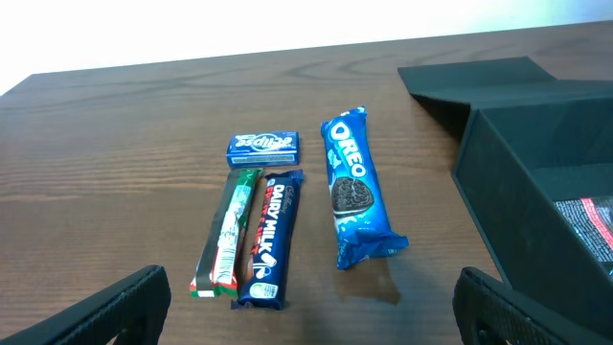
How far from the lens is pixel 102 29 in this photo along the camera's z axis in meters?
0.567

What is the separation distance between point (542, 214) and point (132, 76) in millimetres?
625

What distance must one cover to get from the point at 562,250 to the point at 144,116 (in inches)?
19.25

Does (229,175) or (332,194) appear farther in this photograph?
(229,175)

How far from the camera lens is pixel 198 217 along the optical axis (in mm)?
303

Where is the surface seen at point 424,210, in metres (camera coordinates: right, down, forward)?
(0.106, 0.034, 0.286)

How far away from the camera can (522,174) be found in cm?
20.4

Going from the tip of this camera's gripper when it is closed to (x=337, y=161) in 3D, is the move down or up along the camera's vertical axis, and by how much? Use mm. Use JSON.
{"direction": "up", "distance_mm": 44}

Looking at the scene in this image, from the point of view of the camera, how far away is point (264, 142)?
1.121 ft

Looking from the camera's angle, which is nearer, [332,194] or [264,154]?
[332,194]

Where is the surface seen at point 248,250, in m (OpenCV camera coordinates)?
(-0.051, 0.064, 0.259)

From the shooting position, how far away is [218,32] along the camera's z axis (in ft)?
1.884

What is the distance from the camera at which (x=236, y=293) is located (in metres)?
0.235

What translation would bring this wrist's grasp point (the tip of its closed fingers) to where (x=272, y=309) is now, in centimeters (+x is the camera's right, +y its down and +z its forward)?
(-2.7, 6.8, 13.7)

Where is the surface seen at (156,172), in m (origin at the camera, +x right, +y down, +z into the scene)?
(-0.176, -0.001, 0.358)

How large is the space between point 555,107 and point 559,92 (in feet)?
0.075

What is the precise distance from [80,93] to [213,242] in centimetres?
45.4

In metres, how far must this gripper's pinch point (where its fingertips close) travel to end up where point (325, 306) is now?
0.151

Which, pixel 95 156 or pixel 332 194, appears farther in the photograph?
pixel 95 156

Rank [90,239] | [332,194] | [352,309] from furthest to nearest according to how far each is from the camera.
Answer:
1. [90,239]
2. [332,194]
3. [352,309]

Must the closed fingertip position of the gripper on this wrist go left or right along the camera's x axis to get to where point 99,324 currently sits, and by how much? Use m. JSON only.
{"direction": "left", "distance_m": 0.044}

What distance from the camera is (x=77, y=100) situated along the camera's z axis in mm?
507

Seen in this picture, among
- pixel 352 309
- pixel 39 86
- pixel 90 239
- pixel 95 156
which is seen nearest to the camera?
pixel 352 309

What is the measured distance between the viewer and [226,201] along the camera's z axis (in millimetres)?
284

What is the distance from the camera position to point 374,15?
559 millimetres

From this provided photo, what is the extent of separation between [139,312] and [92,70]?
2.224 ft

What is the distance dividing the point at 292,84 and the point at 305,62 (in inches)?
3.04
